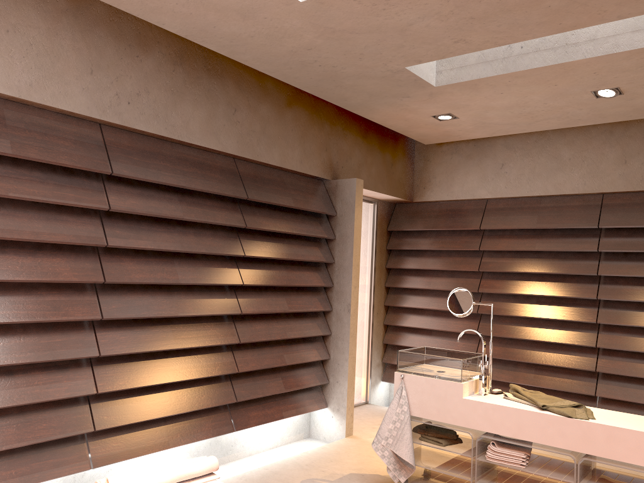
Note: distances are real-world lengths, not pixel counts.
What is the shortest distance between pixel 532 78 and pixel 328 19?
1439 mm

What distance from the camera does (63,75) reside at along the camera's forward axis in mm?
2792

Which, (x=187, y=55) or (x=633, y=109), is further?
(x=633, y=109)

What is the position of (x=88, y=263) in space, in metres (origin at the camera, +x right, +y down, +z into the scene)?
(-1.20, 0.11, 2.87)

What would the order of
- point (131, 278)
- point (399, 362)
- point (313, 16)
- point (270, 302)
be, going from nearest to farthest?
point (313, 16), point (131, 278), point (399, 362), point (270, 302)

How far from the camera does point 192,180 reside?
11.0 feet

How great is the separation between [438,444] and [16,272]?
92.0 inches

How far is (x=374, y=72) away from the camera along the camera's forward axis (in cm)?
345

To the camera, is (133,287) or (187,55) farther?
(187,55)

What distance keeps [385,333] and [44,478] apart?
11.8 feet

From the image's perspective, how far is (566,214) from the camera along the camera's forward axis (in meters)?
4.66

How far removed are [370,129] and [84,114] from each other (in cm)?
269

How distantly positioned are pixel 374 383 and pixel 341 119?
8.50 feet

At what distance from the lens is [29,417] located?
8.69 ft

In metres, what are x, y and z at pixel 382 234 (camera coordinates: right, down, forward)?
(0.61, -0.07, 5.60)

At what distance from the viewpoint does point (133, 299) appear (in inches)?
121

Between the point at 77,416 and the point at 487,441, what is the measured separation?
2.15 metres

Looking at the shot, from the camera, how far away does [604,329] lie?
4429mm

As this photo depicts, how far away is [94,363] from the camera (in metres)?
2.92

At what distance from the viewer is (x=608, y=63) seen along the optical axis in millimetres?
3159

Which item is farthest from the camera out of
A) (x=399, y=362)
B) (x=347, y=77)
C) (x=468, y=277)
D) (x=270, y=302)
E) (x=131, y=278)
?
(x=468, y=277)

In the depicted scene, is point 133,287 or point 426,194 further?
point 426,194

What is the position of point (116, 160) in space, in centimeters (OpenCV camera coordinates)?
(-110, -44, 298)
